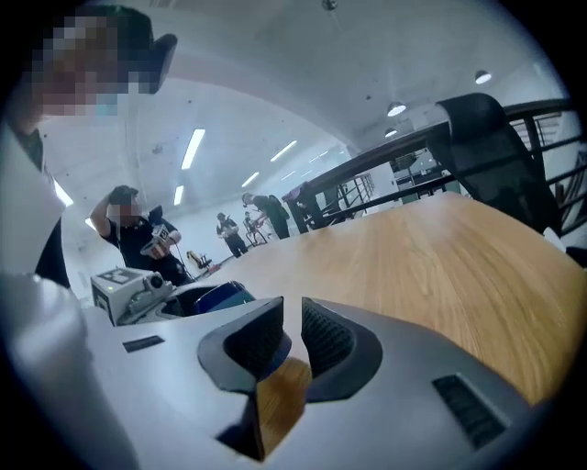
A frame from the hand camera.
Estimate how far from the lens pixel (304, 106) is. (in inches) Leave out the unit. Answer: 62.5
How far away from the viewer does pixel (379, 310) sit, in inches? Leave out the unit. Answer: 5.9
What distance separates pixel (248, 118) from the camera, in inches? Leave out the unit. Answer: 115.6
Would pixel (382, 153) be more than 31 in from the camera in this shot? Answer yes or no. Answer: no
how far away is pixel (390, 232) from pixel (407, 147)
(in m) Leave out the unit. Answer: 0.470
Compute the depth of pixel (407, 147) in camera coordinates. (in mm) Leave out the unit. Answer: 452
